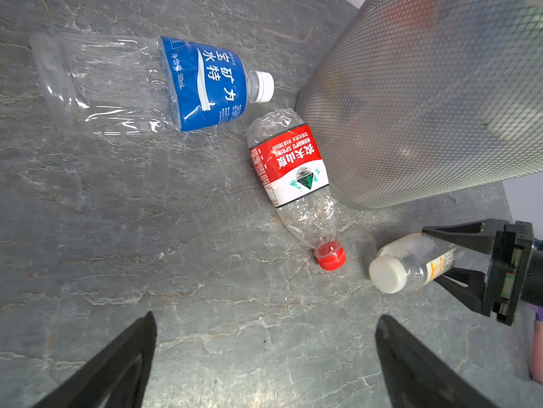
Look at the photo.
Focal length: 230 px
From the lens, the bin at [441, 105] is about 18 cm away.
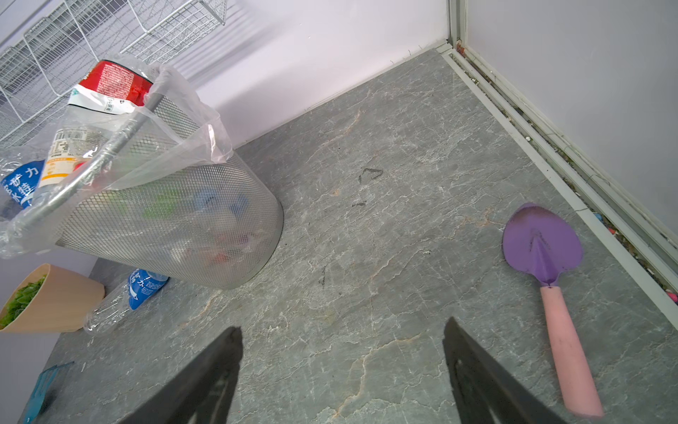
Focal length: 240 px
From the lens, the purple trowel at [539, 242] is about 27 cm away.
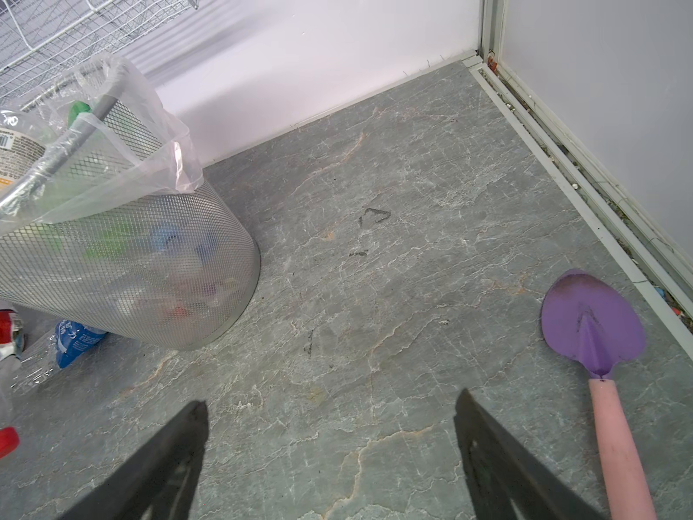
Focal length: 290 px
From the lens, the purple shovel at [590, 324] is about 28 cm away.
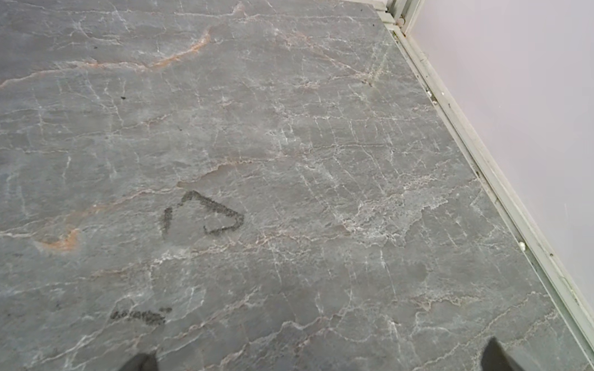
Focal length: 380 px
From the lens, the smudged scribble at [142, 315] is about 20 cm away.
